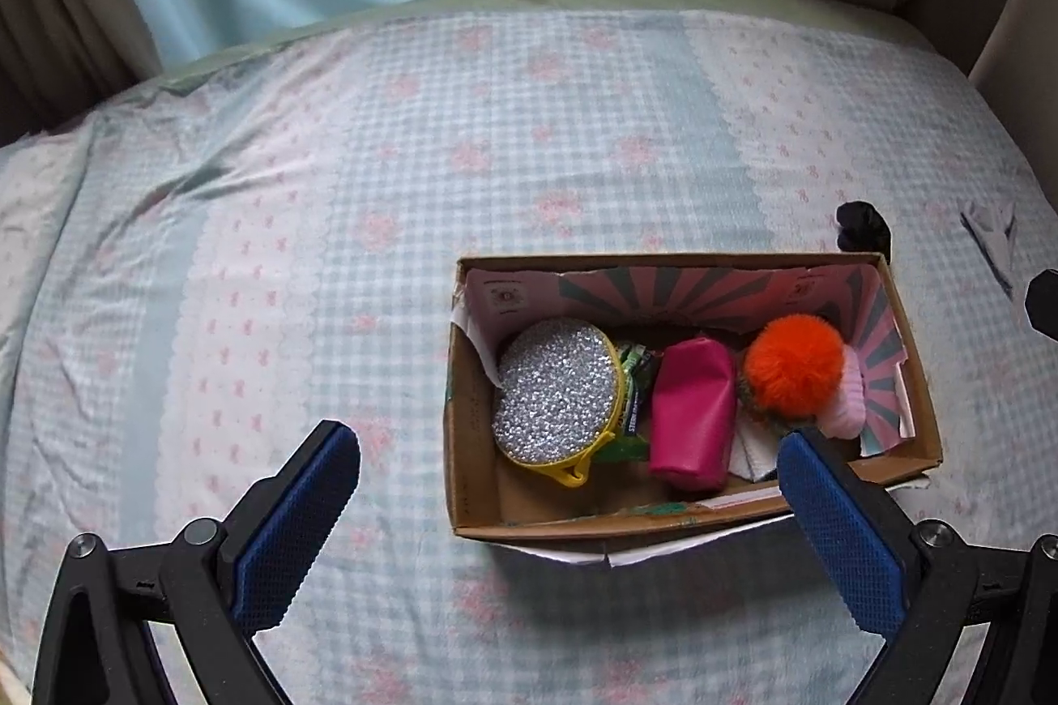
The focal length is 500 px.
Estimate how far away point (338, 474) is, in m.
0.099
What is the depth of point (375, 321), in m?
0.411
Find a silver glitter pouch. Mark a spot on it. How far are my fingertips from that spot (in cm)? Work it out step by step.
Where the fingertips would meet: pixel (571, 415), depth ≈ 13.1 cm
Silver glitter pouch: pixel (559, 391), depth ≈ 33.2 cm
Forward = object depth - fingertip depth = 33.2 - 13.1 = 20.1 cm
Right of the fingertips ≈ -0.8 cm
Down from the fingertips ≈ 3.7 cm
Total distance = √(forward² + right² + down²) = √(20.1² + (-0.8)² + 3.7²) = 20.5 cm
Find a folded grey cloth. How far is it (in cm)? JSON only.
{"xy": [990, 240], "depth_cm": 45.0}
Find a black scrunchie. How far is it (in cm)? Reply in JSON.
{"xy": [863, 224], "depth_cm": 41.7}
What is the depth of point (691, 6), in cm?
63.8
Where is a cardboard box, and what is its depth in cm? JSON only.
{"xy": [474, 438], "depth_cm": 30.1}
